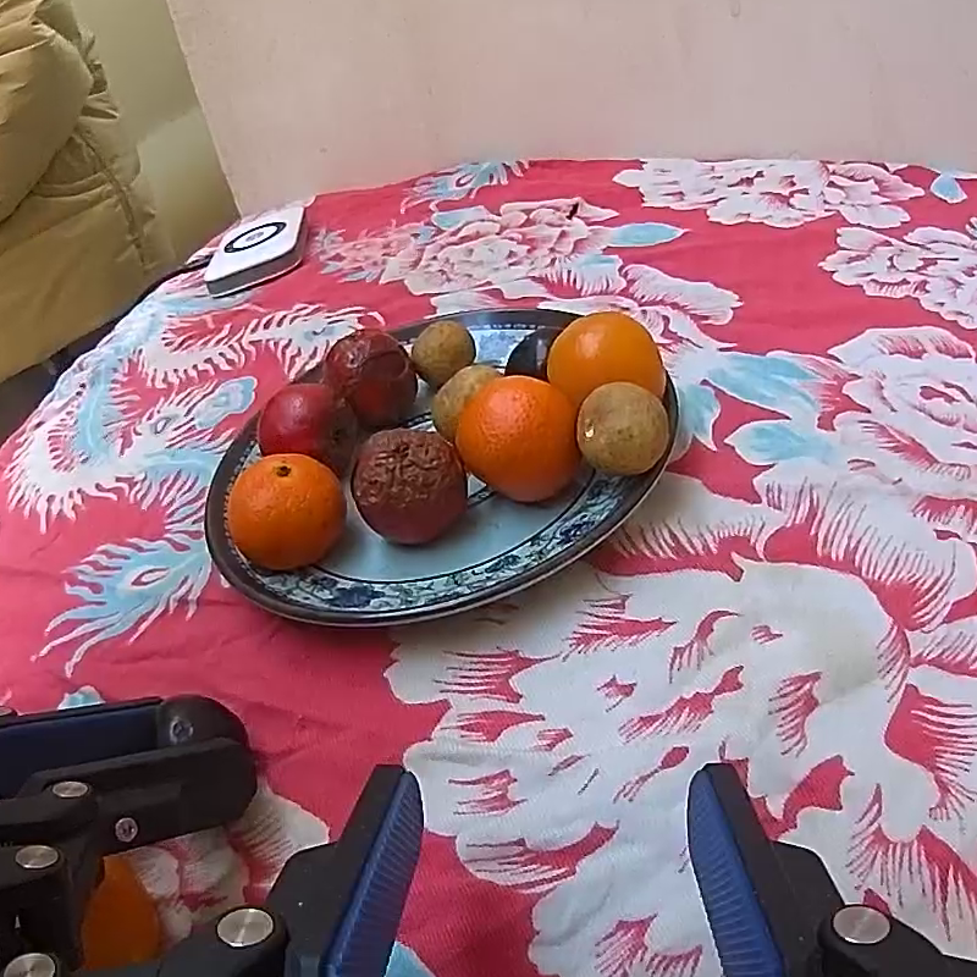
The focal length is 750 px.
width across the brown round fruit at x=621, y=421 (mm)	23
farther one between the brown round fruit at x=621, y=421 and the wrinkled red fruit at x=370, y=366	wrinkled red fruit
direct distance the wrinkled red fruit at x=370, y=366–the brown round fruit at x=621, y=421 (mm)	96
